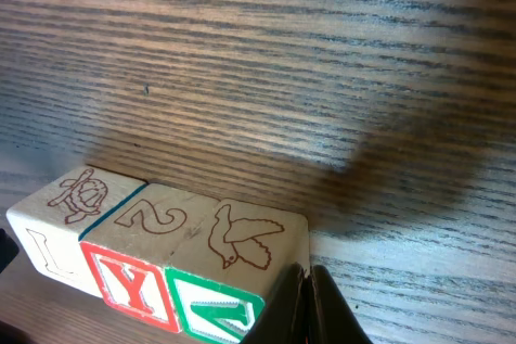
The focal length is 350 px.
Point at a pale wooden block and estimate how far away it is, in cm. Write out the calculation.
Pixel: (227, 264)
Edges: (181, 322), (287, 211)
Size in the image = √((287 − 181)² + (322 − 211)²) = 153 px
Real size ≈ 4.3 cm
Depth = focal length × real size ÷ size in the image = 350 × 4.3 ÷ 153 = 9.8 cm
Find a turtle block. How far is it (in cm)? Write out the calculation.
Pixel: (53, 215)
Edges: (45, 274), (88, 166)
Size in the image = √((88 − 45)² + (274 − 166)²) = 116 px
Real size ≈ 3.8 cm
Depth = focal length × real size ÷ size in the image = 350 × 3.8 ÷ 116 = 11.5 cm
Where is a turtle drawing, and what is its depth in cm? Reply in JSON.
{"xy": [85, 193], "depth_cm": 11.6}
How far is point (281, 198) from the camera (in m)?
0.105
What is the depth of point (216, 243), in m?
0.097
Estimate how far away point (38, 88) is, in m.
0.120
